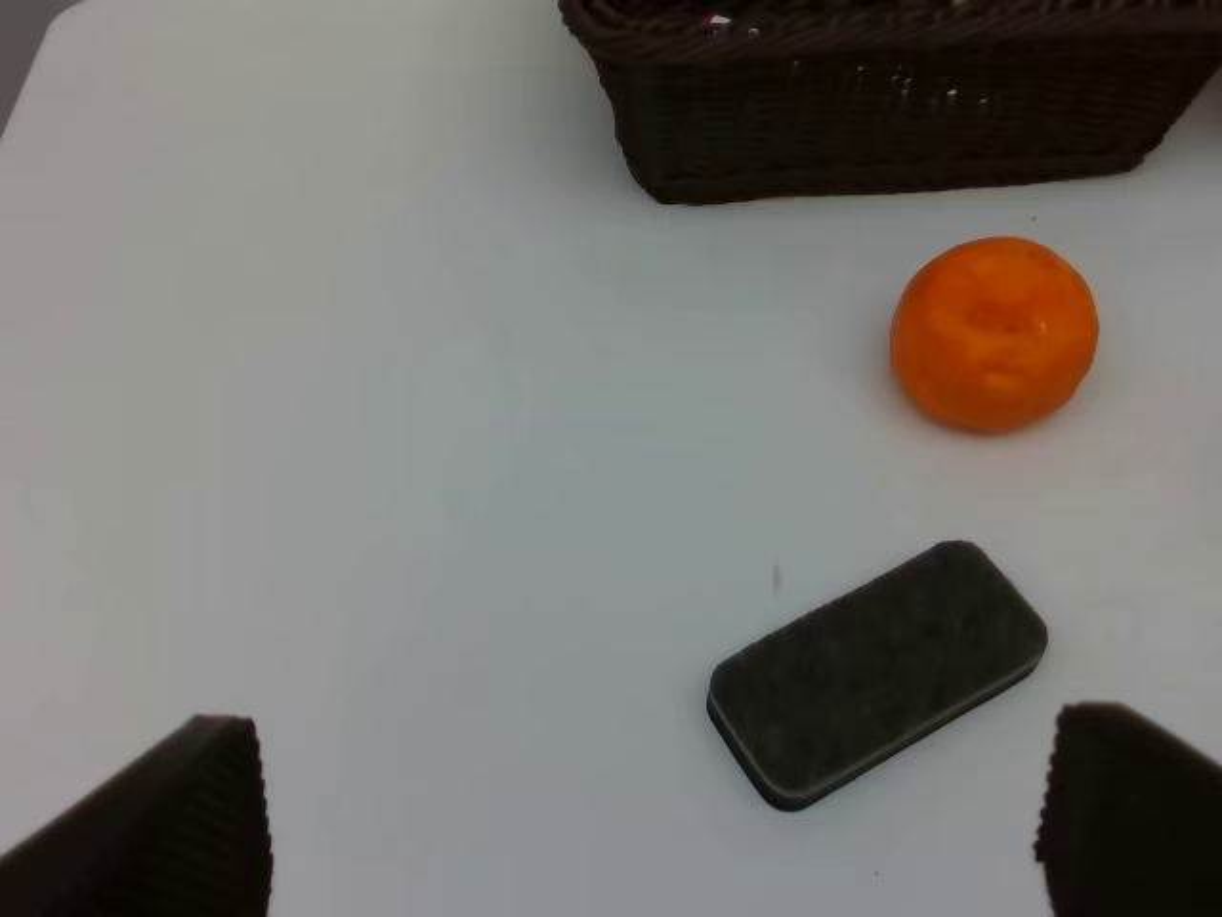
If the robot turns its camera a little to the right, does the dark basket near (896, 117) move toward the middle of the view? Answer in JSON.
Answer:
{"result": "yes"}
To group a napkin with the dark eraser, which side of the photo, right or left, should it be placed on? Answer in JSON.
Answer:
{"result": "right"}
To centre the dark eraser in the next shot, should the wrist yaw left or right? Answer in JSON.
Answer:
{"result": "right"}
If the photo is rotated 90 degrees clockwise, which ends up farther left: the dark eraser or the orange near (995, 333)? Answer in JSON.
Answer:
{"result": "the dark eraser"}
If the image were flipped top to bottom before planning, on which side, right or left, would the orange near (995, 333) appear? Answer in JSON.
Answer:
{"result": "right"}
